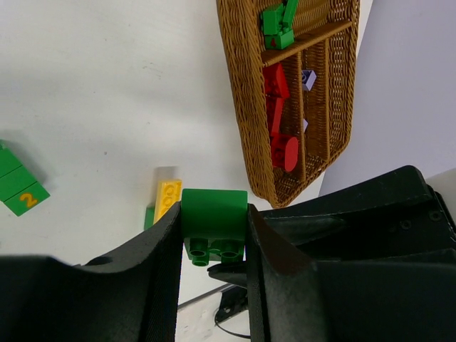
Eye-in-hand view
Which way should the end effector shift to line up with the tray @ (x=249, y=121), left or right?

right

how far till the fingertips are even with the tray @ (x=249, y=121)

25.8 cm

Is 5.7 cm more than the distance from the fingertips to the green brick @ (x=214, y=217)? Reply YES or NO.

YES

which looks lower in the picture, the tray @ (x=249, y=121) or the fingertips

the fingertips

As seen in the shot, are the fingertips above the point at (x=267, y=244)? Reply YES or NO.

YES

